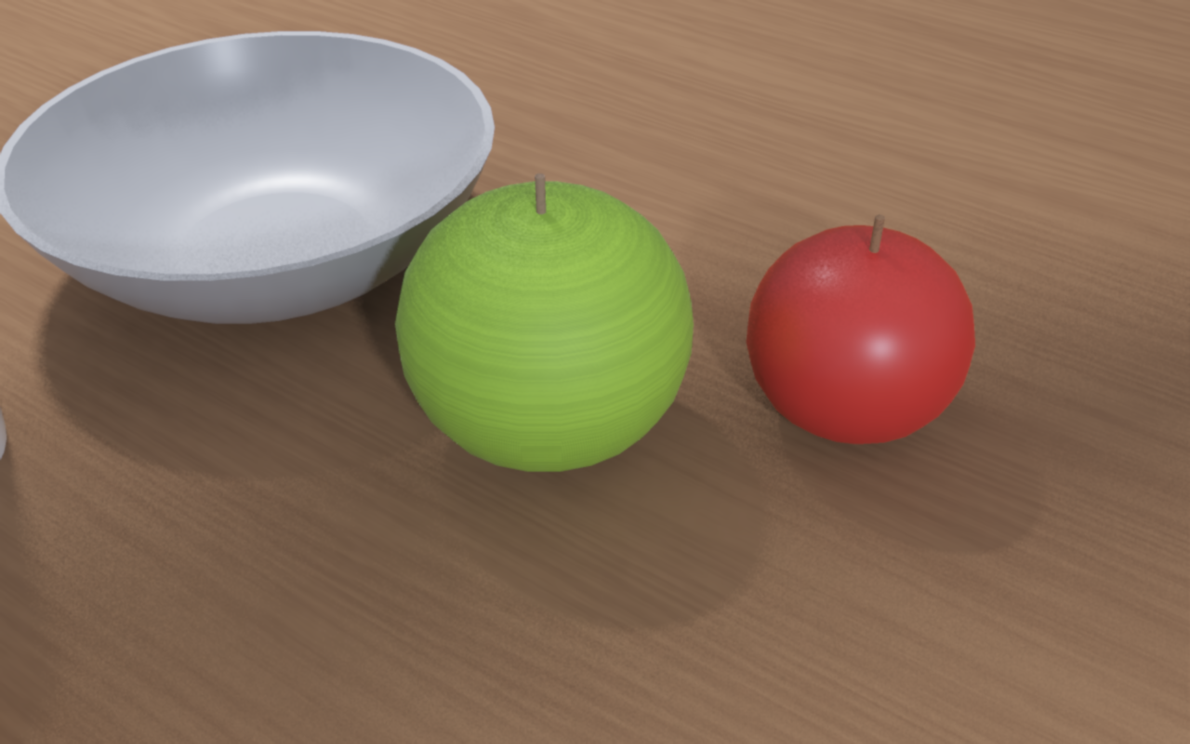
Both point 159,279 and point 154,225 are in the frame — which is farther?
point 154,225

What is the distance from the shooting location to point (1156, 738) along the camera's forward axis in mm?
265

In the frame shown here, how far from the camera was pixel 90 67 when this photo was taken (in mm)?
513

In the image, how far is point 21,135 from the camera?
14.96 inches

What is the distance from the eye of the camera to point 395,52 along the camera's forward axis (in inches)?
16.82

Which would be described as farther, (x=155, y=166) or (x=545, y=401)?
(x=155, y=166)

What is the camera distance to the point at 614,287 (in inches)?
11.23

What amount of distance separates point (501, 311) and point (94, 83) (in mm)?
214

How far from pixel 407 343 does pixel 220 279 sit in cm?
6.0

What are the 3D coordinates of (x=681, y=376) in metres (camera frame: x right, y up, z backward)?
(0.023, -0.001, -0.309)

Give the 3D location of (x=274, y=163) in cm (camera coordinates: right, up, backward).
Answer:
(-11.8, 7.7, -43.7)

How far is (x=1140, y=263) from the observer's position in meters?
0.402

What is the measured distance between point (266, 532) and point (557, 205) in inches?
4.50

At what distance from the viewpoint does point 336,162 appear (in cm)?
43.6

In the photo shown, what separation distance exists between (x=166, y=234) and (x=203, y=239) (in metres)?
0.013

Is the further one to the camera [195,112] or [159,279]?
[195,112]

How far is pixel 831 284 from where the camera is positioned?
0.999 ft
